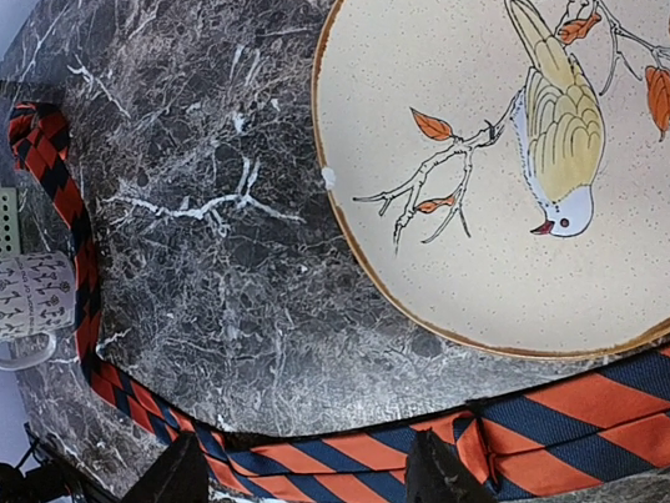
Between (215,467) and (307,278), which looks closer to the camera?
(307,278)

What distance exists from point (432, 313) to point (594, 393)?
85 mm

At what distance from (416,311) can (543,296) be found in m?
0.054

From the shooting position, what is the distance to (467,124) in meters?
0.171

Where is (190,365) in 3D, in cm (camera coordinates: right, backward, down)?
(-11.0, -30.8, 8.8)

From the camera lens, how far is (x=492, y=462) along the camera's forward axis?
0.597 feet

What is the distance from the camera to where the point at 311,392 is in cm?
24.7

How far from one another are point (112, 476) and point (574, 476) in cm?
51.3

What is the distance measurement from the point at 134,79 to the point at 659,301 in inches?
14.86

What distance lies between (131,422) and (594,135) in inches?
17.64

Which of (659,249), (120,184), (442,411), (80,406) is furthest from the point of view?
(80,406)

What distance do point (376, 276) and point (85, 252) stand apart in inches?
11.94

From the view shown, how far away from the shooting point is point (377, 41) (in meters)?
0.181

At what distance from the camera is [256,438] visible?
0.280m

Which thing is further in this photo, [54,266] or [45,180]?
[54,266]

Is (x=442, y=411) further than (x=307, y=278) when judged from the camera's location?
No

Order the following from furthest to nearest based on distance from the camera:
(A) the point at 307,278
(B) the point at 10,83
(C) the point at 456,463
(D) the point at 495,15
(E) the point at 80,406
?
(B) the point at 10,83 > (E) the point at 80,406 > (A) the point at 307,278 > (D) the point at 495,15 > (C) the point at 456,463

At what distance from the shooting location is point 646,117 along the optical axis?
5.16 inches

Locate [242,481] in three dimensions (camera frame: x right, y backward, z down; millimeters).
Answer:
(-65, -277, 168)

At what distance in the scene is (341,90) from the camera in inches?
7.43

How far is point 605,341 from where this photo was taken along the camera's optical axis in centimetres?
13.6

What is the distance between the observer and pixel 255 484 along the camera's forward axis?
272mm

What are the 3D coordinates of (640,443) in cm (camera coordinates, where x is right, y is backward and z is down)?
(14.0, -14.7, 8.7)
